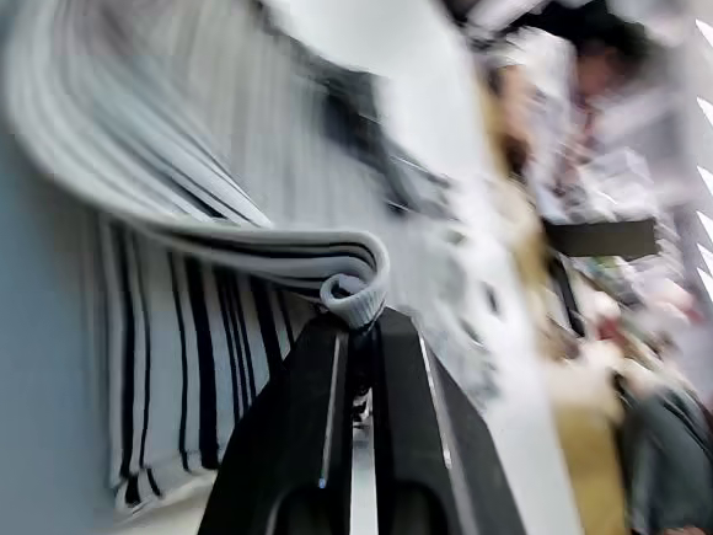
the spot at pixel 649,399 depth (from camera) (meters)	0.78
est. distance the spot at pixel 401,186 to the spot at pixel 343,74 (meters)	0.10
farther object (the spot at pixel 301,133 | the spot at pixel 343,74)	spot at pixel 343,74
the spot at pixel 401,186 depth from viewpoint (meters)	0.35
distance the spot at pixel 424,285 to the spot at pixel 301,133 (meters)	0.15
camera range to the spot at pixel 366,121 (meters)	0.33
